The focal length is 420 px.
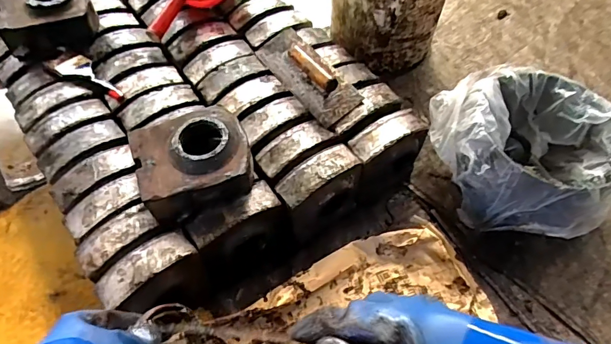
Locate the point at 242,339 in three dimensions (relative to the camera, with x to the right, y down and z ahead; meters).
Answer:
(-0.113, 0.302, 0.761)

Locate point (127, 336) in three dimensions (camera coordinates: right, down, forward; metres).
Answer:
(-0.163, 0.150, 0.387)

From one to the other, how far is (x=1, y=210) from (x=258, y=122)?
2.007 feet

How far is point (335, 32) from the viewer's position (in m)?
1.097

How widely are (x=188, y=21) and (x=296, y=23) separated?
252 mm

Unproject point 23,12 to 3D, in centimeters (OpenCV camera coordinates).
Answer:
(-57.8, -32.7, 86.6)

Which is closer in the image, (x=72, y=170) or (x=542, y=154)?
(x=72, y=170)

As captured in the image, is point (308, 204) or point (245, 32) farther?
point (245, 32)

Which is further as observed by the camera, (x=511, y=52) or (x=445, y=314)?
(x=511, y=52)

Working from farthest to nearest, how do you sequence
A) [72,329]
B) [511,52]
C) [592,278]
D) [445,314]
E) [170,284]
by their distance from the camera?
1. [511,52]
2. [592,278]
3. [170,284]
4. [72,329]
5. [445,314]

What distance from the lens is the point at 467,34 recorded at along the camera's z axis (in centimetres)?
120.3

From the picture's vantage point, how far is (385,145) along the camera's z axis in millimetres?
786

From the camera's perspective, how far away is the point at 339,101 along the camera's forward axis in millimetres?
829

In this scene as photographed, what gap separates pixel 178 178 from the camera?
2.215ft

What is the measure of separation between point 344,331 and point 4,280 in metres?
0.831

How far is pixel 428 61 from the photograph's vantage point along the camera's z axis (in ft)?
3.779

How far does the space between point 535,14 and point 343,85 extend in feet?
2.571

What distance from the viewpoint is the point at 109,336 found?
36.3cm

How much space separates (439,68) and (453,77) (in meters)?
0.050

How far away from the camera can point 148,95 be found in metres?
0.854

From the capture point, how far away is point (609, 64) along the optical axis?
1117 millimetres

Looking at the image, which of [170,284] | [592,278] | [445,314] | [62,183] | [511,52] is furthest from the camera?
[511,52]

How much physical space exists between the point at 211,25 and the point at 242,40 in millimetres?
79
